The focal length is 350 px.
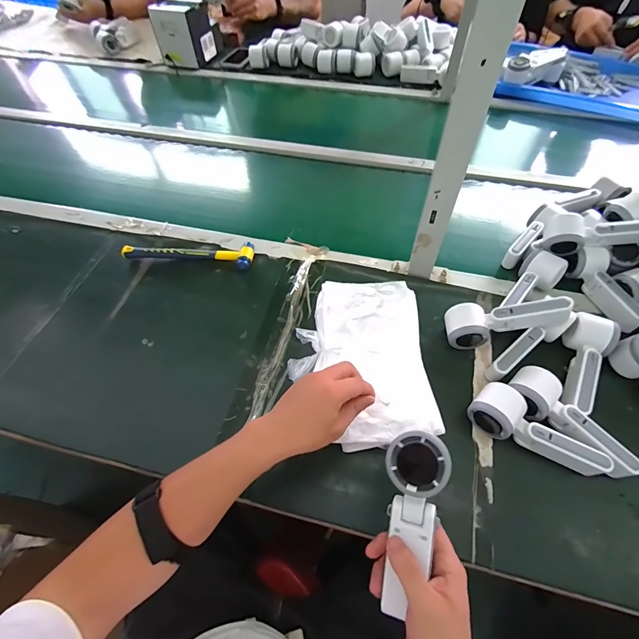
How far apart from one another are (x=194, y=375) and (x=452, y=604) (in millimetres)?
492

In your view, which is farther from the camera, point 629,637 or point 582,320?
point 629,637

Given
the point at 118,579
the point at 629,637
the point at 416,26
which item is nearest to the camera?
the point at 118,579

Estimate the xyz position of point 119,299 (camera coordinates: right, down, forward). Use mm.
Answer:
(-356, -36, 630)

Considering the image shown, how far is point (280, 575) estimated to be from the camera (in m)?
0.615

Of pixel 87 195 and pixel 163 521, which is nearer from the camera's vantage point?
pixel 163 521

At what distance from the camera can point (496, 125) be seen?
3.464 ft

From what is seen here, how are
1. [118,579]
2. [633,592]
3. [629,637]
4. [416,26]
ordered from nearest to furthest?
[118,579], [633,592], [629,637], [416,26]

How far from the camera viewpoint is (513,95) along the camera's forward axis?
0.940 metres

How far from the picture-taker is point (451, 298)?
0.587m

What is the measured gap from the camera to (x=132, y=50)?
122.4cm

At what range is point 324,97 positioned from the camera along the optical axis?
2.006 m

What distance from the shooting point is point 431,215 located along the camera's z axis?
1.652ft

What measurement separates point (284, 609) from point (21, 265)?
0.760 m

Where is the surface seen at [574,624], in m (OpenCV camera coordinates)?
(0.668, 0.798, 0.882)

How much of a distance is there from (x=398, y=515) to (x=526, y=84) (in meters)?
1.156

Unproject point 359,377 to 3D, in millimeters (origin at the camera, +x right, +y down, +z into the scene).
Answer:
(46, 66, 395)

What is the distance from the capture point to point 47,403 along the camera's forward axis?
0.549 m

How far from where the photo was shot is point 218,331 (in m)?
0.627

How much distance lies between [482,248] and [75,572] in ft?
2.446

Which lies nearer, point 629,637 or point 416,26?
point 629,637

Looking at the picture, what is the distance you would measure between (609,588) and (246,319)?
1.926 ft

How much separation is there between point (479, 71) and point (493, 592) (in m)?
1.137
